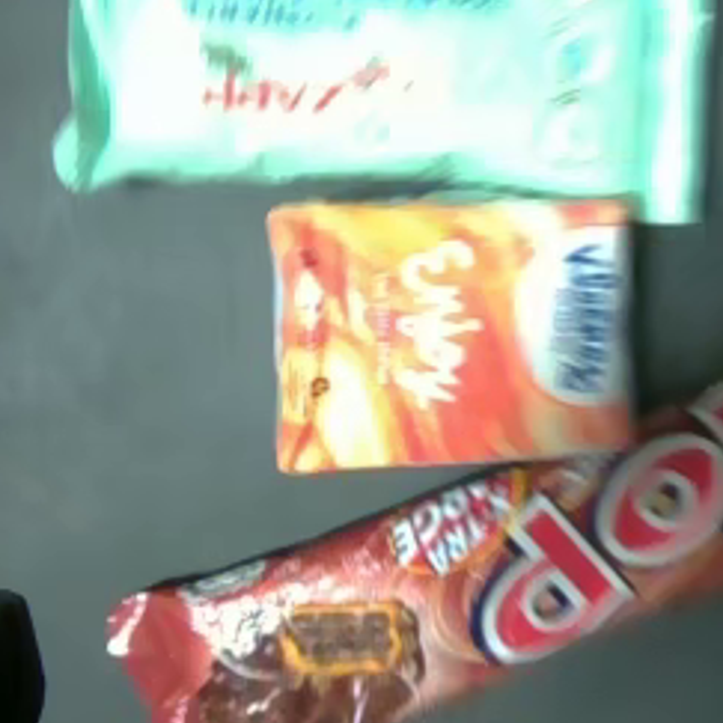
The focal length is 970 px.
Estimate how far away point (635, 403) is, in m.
0.22
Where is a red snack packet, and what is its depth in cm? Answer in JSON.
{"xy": [284, 653], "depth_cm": 20.6}
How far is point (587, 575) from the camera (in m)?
0.21
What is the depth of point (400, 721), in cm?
21.9
